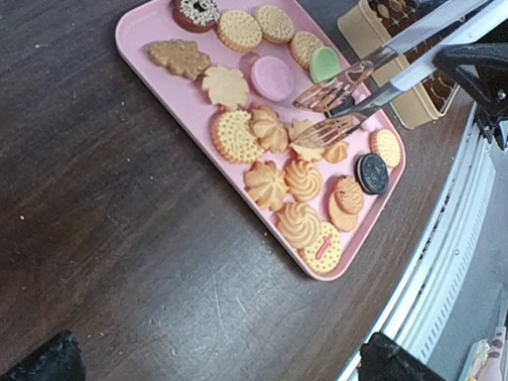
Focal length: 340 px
1. Which way should a wrist camera swing, left or right, to re-center its view from the pink sandwich disc near (271, 75) to the black cookie near (372, 174)?
Right.
2. Someone meant to say 'the left one' of the pink sandwich disc near (271, 75) and the black cookie near (372, 174), as the camera sees them, but said 'the right one' by mistake. Which did they intend, the pink sandwich disc near (271, 75) or the black cookie near (372, 174)?
The pink sandwich disc.
3. Sorting the black cookie near (372, 174) and the pink sandwich disc near (271, 75) by pixel row counted from the top, smallest first, which ends up first in the list: the black cookie near (372, 174) or the pink sandwich disc near (271, 75)?
The pink sandwich disc.
